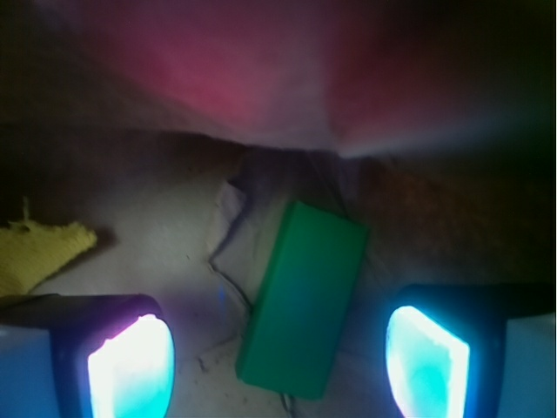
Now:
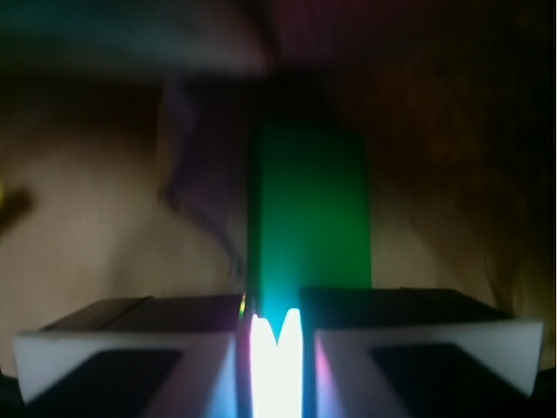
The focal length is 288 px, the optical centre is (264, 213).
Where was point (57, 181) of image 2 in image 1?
[127, 232]
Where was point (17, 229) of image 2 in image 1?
[95, 264]
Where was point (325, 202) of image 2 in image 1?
[318, 284]
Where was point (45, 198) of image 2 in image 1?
[117, 244]
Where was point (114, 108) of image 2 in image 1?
[173, 179]
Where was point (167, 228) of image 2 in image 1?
[201, 278]
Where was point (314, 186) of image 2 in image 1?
[312, 271]
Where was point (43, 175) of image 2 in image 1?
[117, 226]
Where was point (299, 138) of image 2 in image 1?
[308, 230]
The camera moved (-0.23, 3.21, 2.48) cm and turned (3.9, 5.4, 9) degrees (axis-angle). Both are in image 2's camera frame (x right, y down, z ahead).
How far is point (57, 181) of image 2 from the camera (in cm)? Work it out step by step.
Same point in image 1: (127, 232)
Lens distortion: too large to triangulate
Depth ≈ 7.6 cm
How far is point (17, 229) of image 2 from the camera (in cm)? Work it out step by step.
Same point in image 1: (95, 264)
Lens distortion: too large to triangulate
Depth ≈ 7.2 cm
